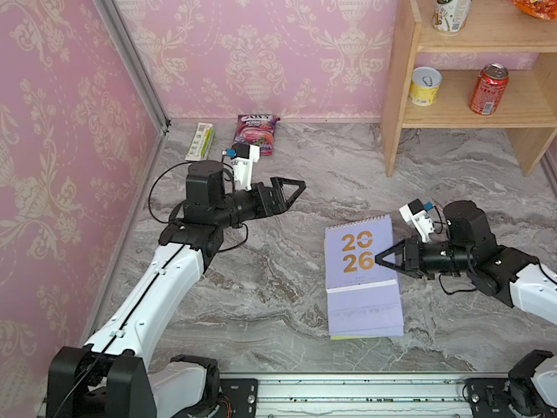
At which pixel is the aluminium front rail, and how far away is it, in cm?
(365, 417), 74.1 cm
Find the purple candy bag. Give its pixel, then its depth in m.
(263, 136), 1.147 m
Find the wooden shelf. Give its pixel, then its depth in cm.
(454, 111), 95.6 cm
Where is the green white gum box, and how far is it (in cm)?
(198, 149), 110.4 cm
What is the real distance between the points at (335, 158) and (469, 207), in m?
0.530
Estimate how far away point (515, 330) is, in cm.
83.9
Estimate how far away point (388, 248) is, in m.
0.767
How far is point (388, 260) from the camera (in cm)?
76.2
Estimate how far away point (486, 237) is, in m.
0.647
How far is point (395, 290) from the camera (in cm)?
73.6
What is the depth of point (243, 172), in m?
0.735
